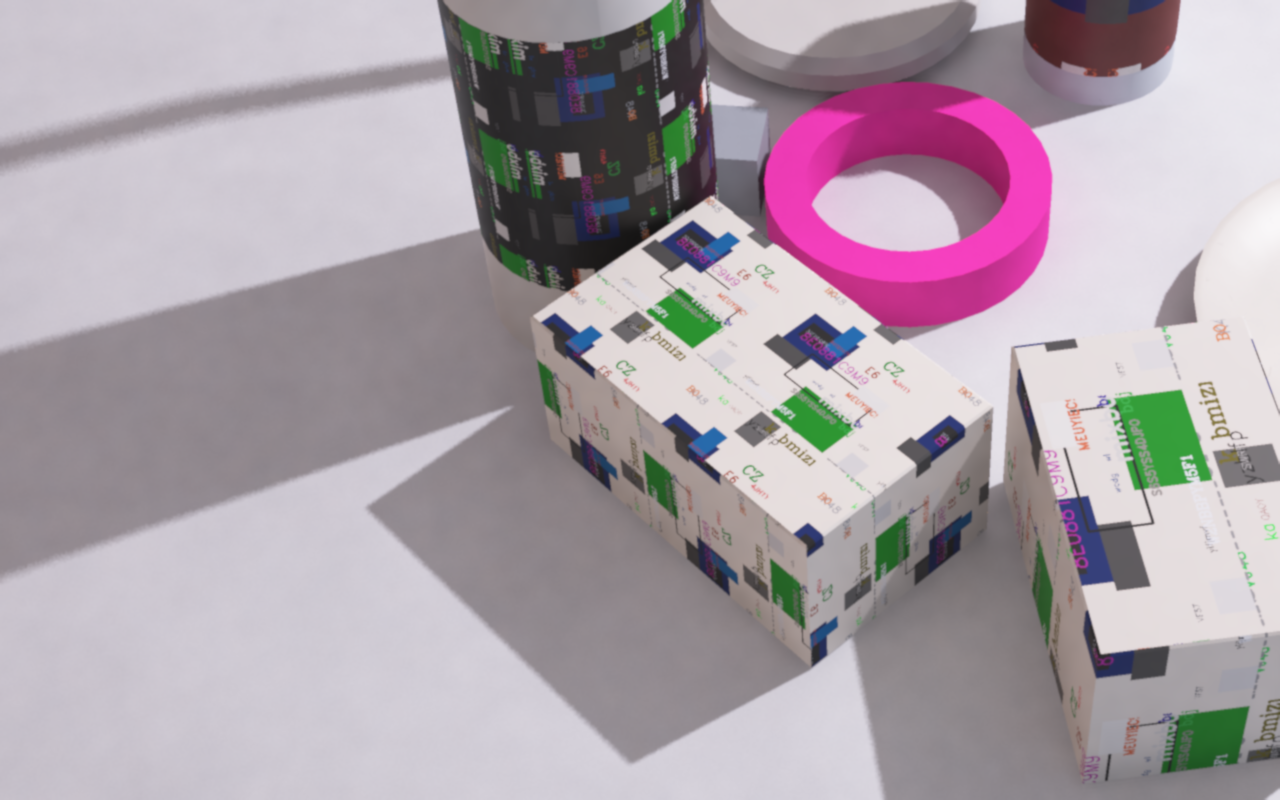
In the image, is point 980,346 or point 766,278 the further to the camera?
point 980,346

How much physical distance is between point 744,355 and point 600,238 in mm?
74

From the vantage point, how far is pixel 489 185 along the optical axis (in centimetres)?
79.4

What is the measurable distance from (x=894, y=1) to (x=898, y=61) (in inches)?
1.27

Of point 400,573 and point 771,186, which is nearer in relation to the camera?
point 400,573

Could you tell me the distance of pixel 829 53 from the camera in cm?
91.8

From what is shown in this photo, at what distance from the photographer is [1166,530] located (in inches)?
27.08

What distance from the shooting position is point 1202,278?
82.2 cm

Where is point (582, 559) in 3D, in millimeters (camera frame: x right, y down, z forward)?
(-20, 54, 787)

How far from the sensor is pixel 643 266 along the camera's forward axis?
783 millimetres

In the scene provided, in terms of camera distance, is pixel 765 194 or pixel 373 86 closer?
pixel 765 194

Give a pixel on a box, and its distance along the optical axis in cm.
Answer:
(1152, 541), 68.6 cm

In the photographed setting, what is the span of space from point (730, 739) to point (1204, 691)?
0.150 metres

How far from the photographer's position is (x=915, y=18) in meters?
0.927

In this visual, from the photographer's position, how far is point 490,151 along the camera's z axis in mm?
778

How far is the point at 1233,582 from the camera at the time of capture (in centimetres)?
67.4

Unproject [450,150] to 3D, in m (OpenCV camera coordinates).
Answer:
(-0.076, -0.100, 0.925)

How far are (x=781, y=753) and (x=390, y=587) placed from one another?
149 millimetres
